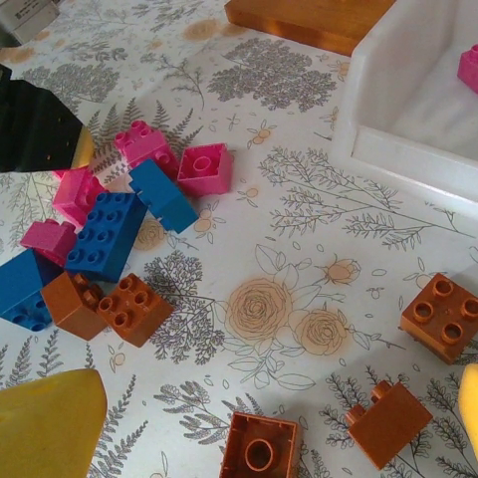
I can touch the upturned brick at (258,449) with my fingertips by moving one centimetre to the left, nine centimetres down and five centimetres forward.
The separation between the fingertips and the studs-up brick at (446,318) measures thirteen centimetres.
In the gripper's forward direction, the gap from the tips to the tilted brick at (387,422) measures four centimetres.
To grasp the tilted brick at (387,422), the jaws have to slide right.
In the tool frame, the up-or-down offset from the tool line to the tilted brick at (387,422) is seven centimetres down.
